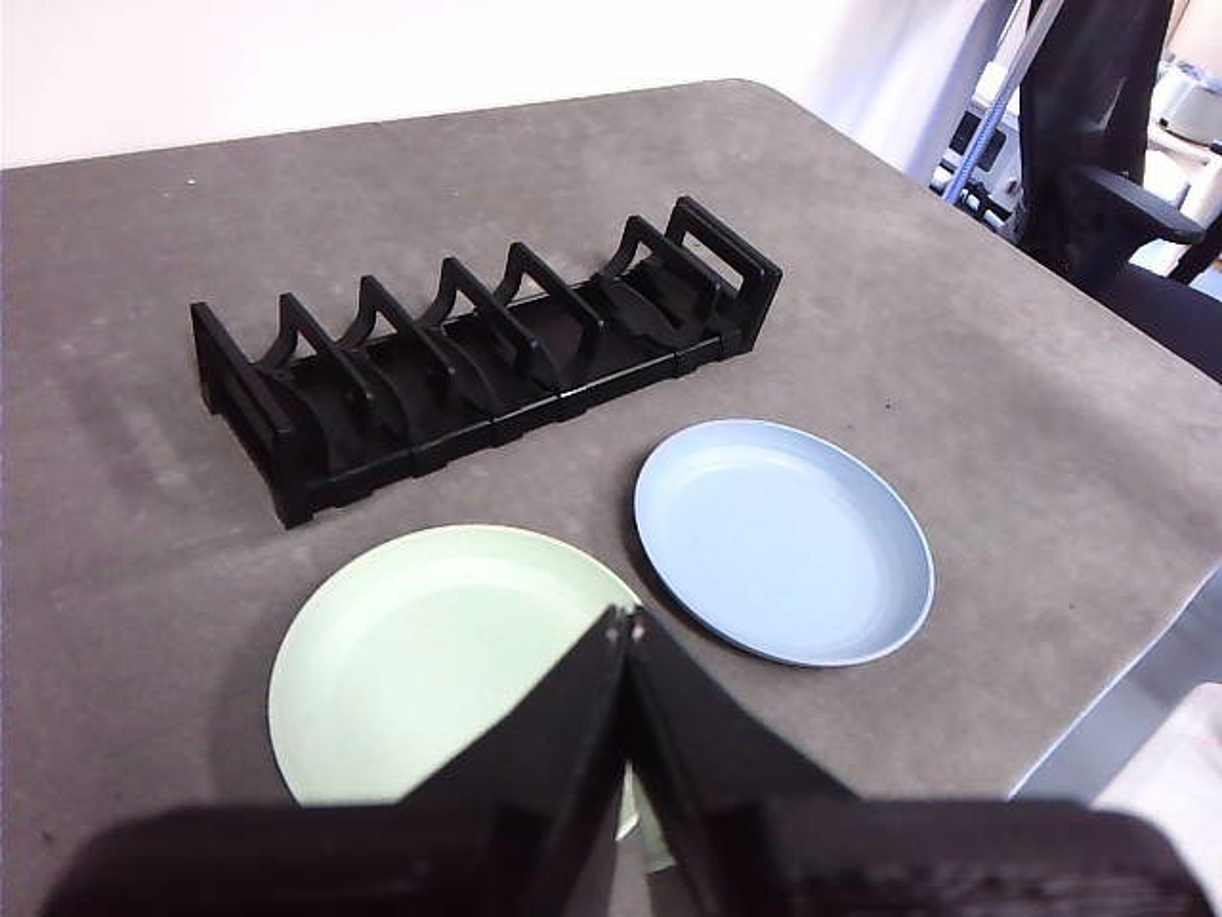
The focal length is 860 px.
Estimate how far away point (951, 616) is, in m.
0.57
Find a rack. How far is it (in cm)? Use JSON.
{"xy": [367, 411], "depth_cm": 49.6}
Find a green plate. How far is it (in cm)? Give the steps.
Pixel: (440, 629)
Edge pixels: (278, 758), (551, 539)
Size in pixels = sqrt((551 - 278)**2 + (758 - 539)**2) = 350 px
Real size ~ 18.2 cm
Distance = focal length * real size / size in pixels = 860 * 18.2 / 350 = 44.7 cm
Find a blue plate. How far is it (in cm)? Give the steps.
Pixel: (783, 543)
Edge pixels: (640, 472), (925, 615)
Size in pixels = sqrt((925 - 640)**2 + (615 - 472)**2) = 319 px
Real size ~ 20.2 cm
Distance = focal length * real size / size in pixels = 860 * 20.2 / 319 = 54.5 cm
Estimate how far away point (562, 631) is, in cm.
49.0
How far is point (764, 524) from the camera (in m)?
0.58
